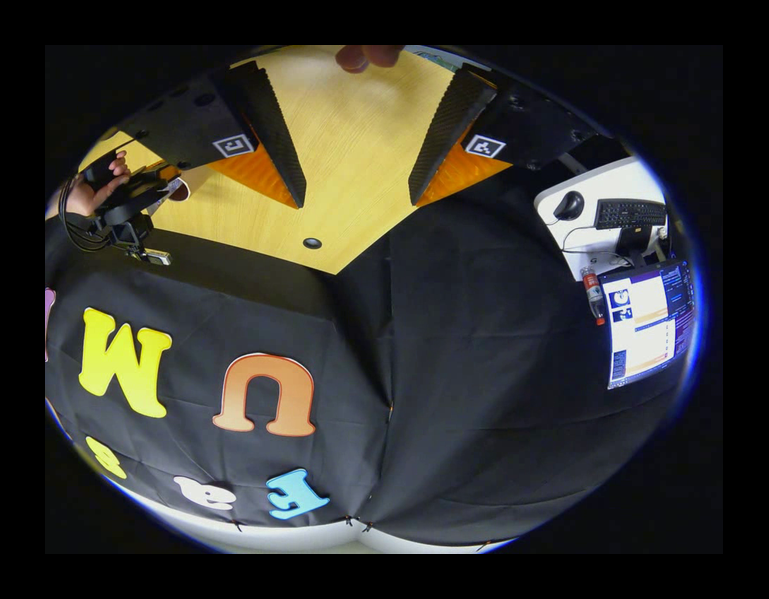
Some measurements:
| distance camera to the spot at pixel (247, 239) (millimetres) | 558 |
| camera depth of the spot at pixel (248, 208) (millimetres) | 429 |
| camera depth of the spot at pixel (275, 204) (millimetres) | 430 |
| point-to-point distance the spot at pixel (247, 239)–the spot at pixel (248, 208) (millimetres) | 159 |
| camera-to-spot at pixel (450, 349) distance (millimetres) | 701 |
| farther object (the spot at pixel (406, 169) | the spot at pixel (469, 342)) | spot at pixel (469, 342) |
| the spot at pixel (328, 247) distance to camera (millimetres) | 616 |
